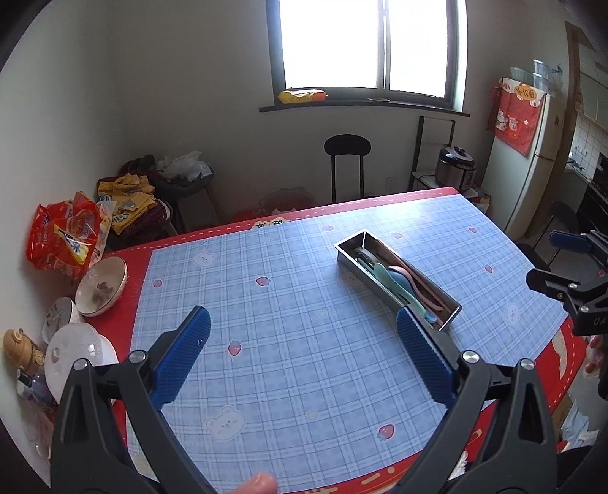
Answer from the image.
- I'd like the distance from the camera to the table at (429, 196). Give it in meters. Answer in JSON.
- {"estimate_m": 0.714}
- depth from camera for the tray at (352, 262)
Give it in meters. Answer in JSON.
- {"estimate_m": 0.466}
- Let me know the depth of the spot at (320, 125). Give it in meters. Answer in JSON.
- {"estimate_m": 1.180}
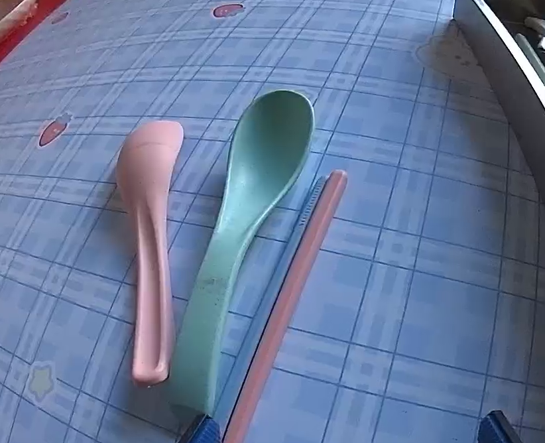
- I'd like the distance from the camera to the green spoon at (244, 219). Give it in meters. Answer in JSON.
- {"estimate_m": 0.158}
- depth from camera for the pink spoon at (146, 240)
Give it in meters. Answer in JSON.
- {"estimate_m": 0.172}
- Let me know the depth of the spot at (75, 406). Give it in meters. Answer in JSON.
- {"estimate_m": 0.145}
